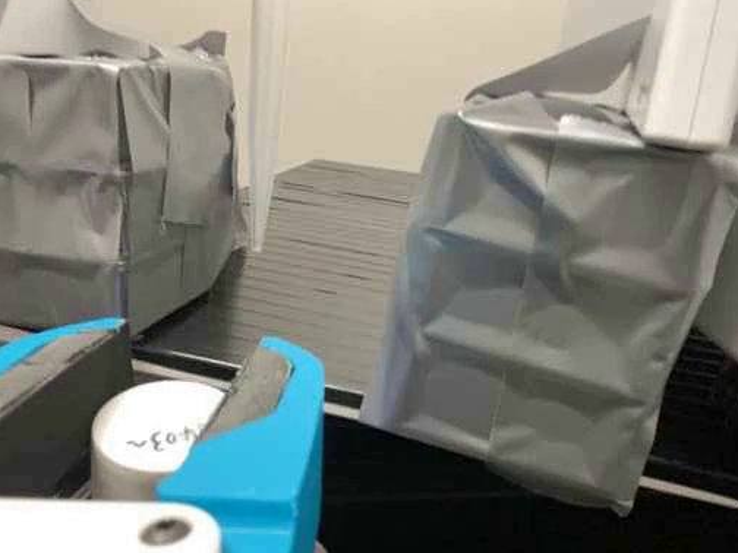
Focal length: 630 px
Measured from the camera, the point at <543, 41> is 86 centimetres away.
In this photo, of the point at <560, 389> and the point at <338, 72>, the one closer to the camera is the point at <560, 389>.
The point at <418, 477> sits 25 centimetres from the camera.
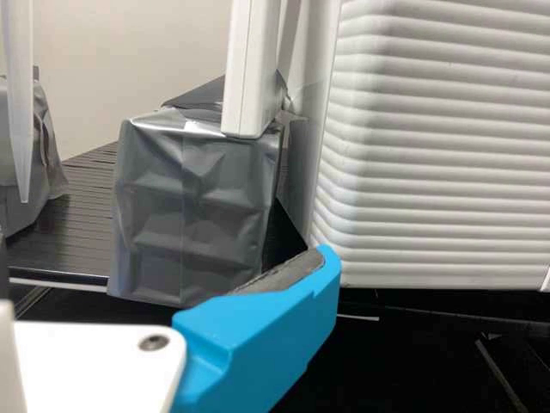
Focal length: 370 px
Measured from the camera, the point at <113, 162> is 53 centimetres away.
In this photo, of the point at <74, 317> and the point at <213, 216>, the one closer to the camera is the point at <213, 216>.
The point at <146, 311> sits 25 centimetres from the camera.
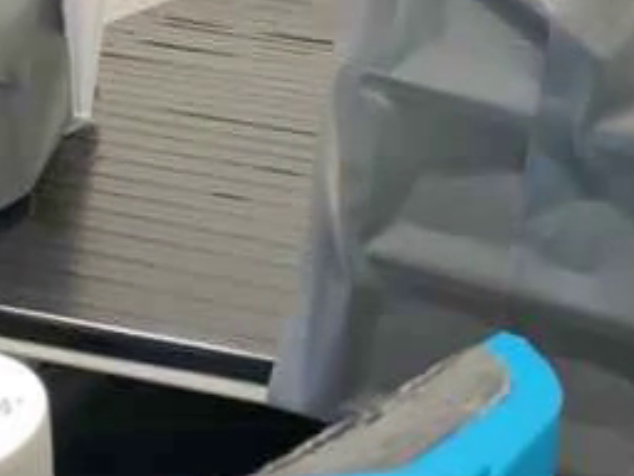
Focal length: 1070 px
Measured from the camera, the point at <590, 303> is 20 centimetres away.
In this photo, of the point at <90, 179> and the point at <590, 422>, the one closer to the camera is the point at <590, 422>.
The point at <538, 120> sits 19 centimetres from the camera.
